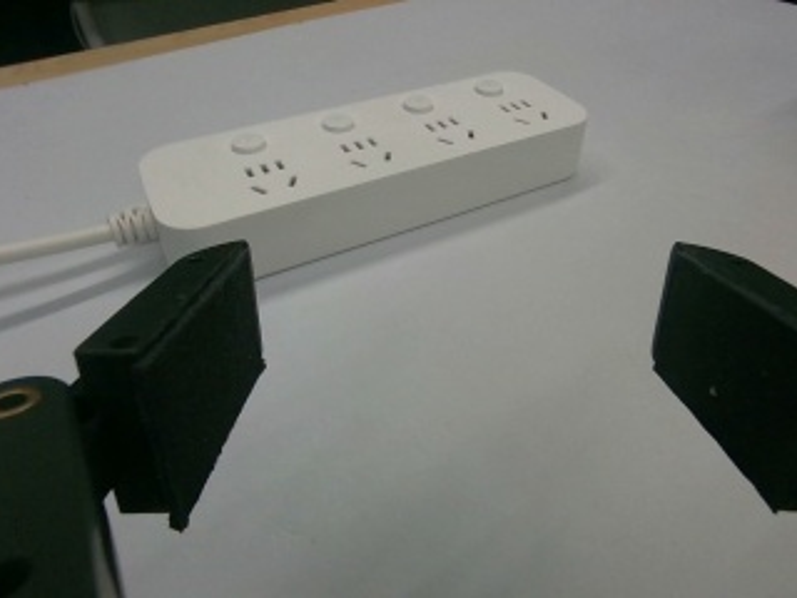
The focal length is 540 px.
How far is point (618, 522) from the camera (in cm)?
14.8
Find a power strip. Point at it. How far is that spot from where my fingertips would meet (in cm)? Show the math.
Where the fingertips would meet: pixel (445, 275), depth: about 10.8 cm
Power strip: pixel (312, 183), depth: about 21.4 cm
Forward = object depth - fingertip depth = 21.4 - 10.8 = 10.6 cm
Right of the fingertips: about -4.8 cm
Down from the fingertips: about -4.1 cm
Straight-line distance = sqrt(forward^2 + right^2 + down^2) = sqrt(10.6^2 + (-4.8)^2 + (-4.1)^2) = 12.3 cm
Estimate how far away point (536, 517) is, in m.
0.149
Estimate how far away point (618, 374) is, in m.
0.186
